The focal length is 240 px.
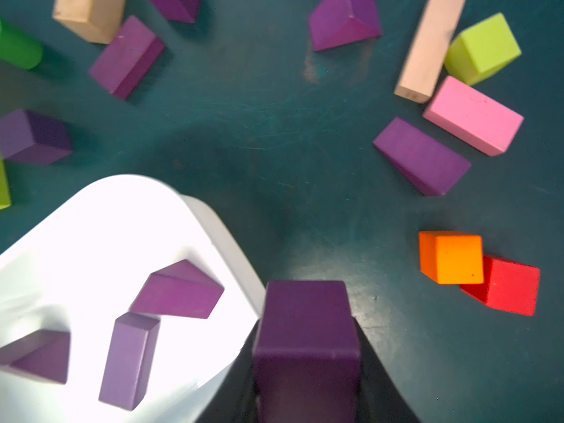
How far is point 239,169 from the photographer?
204 millimetres

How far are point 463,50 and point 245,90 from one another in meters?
0.168

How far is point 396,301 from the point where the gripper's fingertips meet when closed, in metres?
0.122

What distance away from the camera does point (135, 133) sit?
0.219 m

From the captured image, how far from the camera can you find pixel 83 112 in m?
0.227

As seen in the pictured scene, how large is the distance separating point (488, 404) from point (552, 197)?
0.156 meters

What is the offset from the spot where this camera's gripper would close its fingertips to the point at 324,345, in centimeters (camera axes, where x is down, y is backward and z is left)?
(-1.2, 3.0, -0.4)

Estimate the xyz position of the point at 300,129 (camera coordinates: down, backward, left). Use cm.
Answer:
(-6.5, -19.7, -1.6)

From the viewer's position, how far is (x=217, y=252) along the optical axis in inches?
5.41

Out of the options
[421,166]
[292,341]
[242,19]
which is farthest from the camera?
[242,19]

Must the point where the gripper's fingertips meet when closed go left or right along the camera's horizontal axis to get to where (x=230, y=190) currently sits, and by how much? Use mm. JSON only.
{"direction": "left", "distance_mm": 51}

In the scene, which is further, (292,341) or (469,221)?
(469,221)

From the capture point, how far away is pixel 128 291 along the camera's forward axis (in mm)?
217

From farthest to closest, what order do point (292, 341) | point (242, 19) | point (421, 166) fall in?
point (242, 19) > point (421, 166) > point (292, 341)

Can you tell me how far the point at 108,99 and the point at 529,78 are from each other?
0.358 meters

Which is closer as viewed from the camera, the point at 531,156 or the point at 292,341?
the point at 292,341

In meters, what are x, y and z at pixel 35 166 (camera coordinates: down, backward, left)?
(-0.039, -0.234, 0.223)

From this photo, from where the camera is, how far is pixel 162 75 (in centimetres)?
21.6

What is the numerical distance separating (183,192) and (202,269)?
0.063 meters

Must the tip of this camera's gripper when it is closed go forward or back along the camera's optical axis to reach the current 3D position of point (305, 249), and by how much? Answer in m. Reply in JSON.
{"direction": "forward", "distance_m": 0.098}

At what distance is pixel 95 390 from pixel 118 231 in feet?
0.420

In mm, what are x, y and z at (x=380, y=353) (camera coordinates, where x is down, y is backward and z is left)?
(104, -186, -78)

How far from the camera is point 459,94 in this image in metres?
0.164

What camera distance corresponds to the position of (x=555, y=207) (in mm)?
167

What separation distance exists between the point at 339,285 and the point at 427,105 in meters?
0.172

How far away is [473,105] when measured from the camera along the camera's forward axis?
16.2 centimetres
